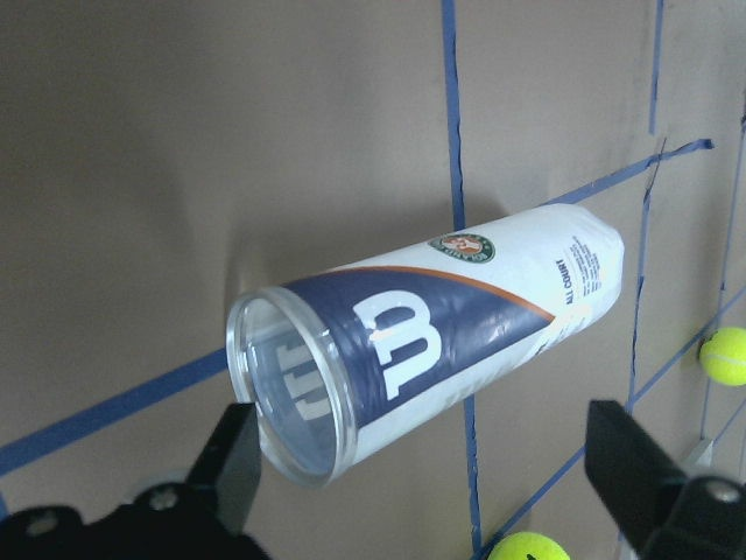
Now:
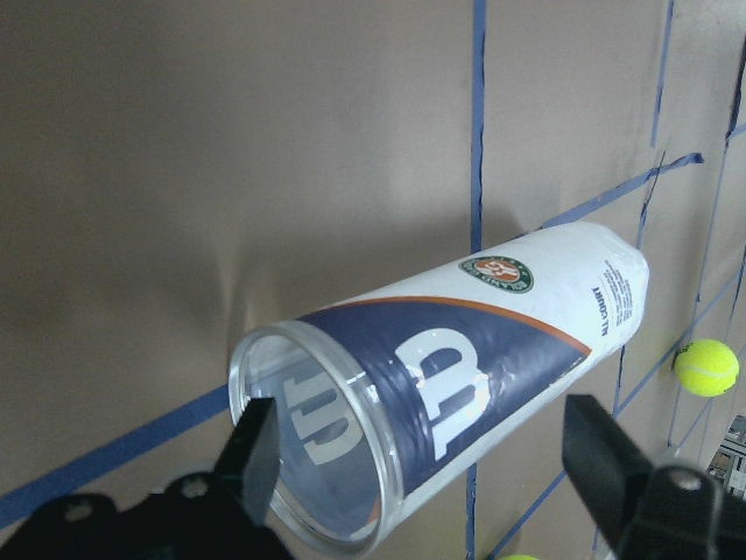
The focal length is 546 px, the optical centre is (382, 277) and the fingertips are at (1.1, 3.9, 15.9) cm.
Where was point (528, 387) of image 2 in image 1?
[484, 344]
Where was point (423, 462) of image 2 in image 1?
[375, 400]
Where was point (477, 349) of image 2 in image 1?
[430, 308]
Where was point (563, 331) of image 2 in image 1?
[522, 298]
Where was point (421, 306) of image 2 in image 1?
[383, 273]
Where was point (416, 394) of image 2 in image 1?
[369, 344]
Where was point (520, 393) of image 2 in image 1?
[475, 349]
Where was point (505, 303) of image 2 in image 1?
[463, 272]
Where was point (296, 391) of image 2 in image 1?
[288, 356]
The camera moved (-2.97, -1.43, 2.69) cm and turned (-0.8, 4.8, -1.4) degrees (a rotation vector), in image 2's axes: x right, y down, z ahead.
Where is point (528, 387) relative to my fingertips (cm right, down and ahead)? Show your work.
Same point in image 1: (484, 344)
Lens distortion: small
Without the rotation = (484, 344) rotated by (0.8, -4.8, 1.4) degrees = (436, 337)
Parallax in x = 436 − 528 = -92 px
Pixels from centre = 436 − 382 = 54 px
Depth = (focal length × move right − pixels from centre × move ahead) / parallax = (546 × (-2.97) − 54 × 2.69) / (-92) = (-1621.62 − 145.26) / (-92) = -1766.88 / (-92) = 19.2 cm
Right of the camera = (x − centre x) × depth / focal length = (528 − 382) × 19.2 / 546 = 5.1 cm
Down from the camera = (y − centre y) × depth / focal length = (387 − 277) × 19.2 / 546 = 3.9 cm
Offset = (right, down, depth) − fingertips = (5.1, 3.9, 19.2) − (1.1, 3.9, 15.9) = (4.0, 0.0, 3.3) cm
Between the fingers? no
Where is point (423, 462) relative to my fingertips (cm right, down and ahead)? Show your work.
Same point in image 1: (375, 400)
Lens distortion: small
Without the rotation = (375, 400) rotated by (0.8, -4.8, 1.4) degrees = (326, 392)
Parallax in x = 326 − 423 = -97 px
Pixels from centre = 326 − 382 = -56 px
Depth = (focal length × move right − pixels from centre × move ahead) / parallax = (546 × (-2.97) − (-56) × 2.69) / (-97) = (-1621.62 − (-150.64)) / (-97) = -1470.98 / (-97) = 15.2 cm
Right of the camera = (x − centre x) × depth / focal length = (423 − 382) × 15.2 / 546 = 1.1 cm
Down from the camera = (y − centre y) × depth / focal length = (462 − 277) × 15.2 / 546 = 5.2 cm
Offset = (right, down, depth) − fingertips = (1.1, 5.2, 15.2) − (1.1, 3.9, 15.9) = (0.0, 1.3, -0.7) cm
Between the fingers? maybe
